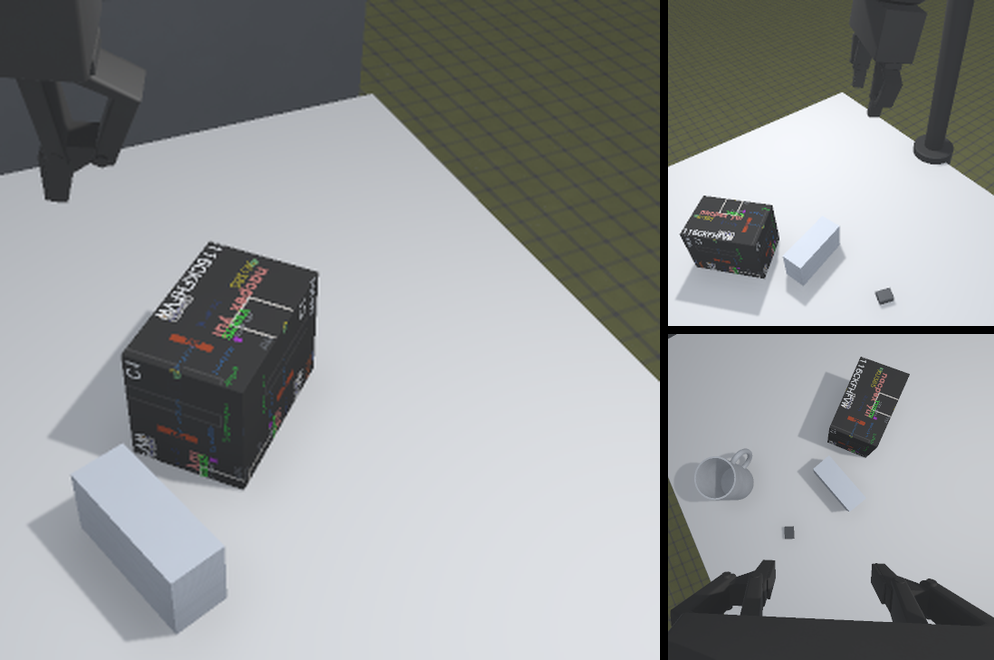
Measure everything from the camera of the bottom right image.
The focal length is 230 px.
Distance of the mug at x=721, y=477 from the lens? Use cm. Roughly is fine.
Somewhere near 47cm.
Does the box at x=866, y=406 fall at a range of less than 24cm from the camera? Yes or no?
No.
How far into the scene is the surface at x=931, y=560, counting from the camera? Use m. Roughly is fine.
About 0.50m.
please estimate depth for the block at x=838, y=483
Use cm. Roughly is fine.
It's 43cm away.
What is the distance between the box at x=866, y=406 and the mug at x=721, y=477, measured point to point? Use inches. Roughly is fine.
Close to 13in.
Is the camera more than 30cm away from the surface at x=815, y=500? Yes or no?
Yes.
